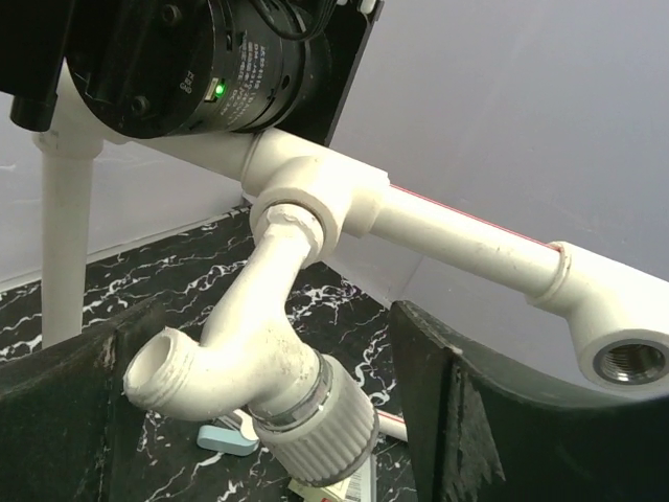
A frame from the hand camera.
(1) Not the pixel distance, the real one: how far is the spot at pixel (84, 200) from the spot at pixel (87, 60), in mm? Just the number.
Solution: 139
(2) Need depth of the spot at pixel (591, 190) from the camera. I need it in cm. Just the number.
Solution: 61
